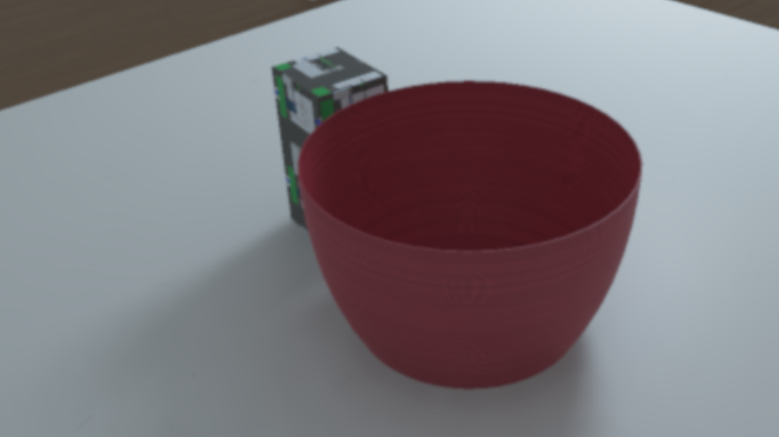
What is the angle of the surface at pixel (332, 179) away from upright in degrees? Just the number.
7
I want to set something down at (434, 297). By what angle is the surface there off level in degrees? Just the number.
85
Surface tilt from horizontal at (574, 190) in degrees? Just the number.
78
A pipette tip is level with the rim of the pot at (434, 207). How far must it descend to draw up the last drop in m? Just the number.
0.11
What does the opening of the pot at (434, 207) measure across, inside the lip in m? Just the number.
0.20
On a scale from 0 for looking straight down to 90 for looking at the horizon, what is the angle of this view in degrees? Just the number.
56
